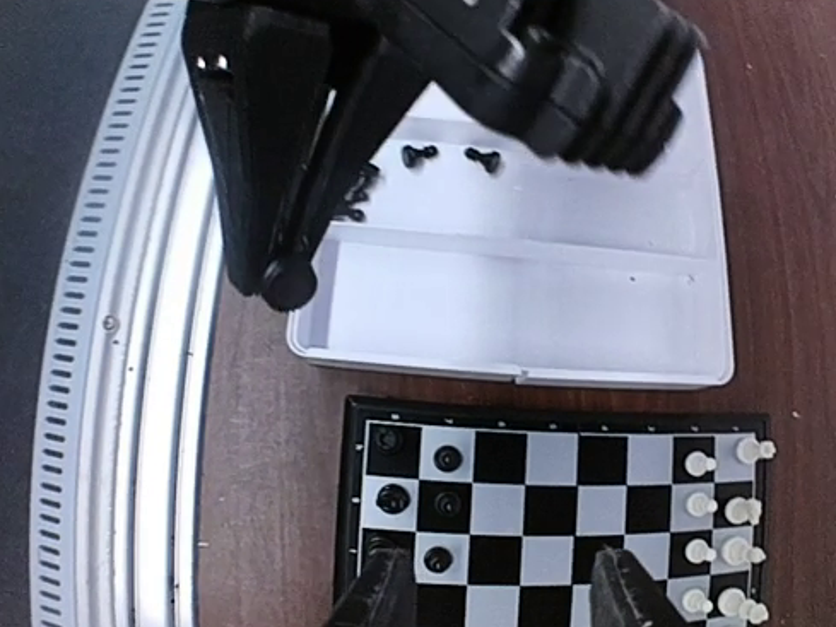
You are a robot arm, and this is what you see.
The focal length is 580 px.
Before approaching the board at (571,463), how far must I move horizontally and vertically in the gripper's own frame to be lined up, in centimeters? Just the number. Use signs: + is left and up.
[-4, -16]
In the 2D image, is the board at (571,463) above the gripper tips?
yes
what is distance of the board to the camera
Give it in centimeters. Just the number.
34
